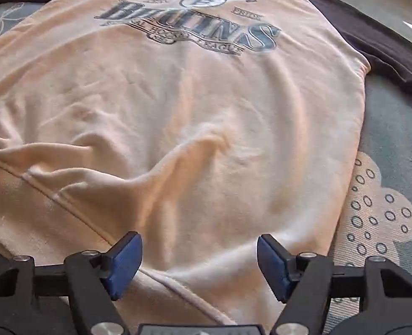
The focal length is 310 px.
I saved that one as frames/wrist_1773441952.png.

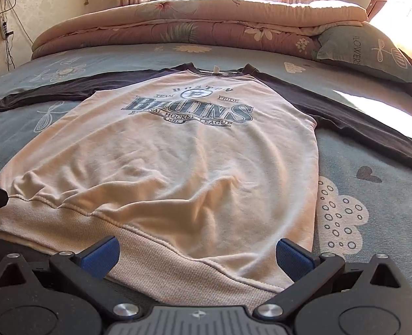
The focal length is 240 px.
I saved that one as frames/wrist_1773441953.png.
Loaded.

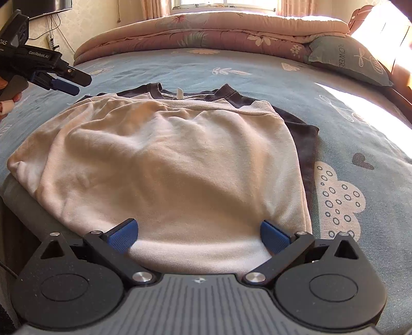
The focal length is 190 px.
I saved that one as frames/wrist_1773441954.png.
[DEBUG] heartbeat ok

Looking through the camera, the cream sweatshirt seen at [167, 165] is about 17.6cm away.
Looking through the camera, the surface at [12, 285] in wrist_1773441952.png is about 7.4cm away.
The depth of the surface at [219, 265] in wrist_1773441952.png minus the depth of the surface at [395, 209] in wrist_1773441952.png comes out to -3.2cm.
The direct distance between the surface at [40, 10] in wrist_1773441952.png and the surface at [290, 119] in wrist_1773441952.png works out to 36.8cm.
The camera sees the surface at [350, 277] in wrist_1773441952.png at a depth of 8.3cm.
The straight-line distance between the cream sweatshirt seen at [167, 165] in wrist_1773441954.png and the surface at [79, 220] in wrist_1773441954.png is 10.0cm.
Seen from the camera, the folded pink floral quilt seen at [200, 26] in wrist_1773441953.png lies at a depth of 93.8cm.
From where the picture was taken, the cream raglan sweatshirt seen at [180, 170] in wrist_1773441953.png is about 27.9cm away.
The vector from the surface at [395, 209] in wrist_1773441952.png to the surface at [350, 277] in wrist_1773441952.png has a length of 15.3cm.
